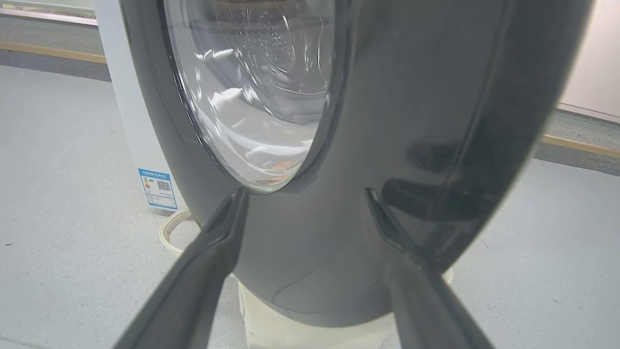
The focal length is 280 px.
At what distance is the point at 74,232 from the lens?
1.971ft

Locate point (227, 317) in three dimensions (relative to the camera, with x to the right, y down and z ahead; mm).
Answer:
(-148, 258, 510)

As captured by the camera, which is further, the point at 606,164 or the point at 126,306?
the point at 606,164

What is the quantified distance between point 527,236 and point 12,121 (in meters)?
1.675

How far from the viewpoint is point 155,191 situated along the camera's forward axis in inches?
23.94

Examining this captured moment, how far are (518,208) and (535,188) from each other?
7.64 inches

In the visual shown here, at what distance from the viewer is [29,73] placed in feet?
3.837

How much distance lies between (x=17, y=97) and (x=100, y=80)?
299 mm

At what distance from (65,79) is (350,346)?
1504mm

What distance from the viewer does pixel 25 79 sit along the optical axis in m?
1.118

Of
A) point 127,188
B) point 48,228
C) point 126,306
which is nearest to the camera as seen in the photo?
point 126,306

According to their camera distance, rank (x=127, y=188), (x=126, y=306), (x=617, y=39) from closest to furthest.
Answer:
(x=126, y=306), (x=127, y=188), (x=617, y=39)

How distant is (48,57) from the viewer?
3.784 feet

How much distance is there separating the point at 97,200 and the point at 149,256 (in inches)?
9.37

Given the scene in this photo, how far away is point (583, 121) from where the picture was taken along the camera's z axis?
4.345 ft

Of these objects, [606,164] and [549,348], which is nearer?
[549,348]

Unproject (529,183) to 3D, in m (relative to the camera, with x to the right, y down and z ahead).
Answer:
(0.835, 0.036, 1.031)

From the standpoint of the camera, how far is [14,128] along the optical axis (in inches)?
33.65

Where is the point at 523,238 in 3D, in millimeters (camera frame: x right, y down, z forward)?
(620, 187, 792)

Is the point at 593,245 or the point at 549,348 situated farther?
the point at 593,245

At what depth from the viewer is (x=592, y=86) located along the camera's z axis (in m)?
1.269

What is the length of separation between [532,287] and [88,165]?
1208mm

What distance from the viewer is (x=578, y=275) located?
711 millimetres
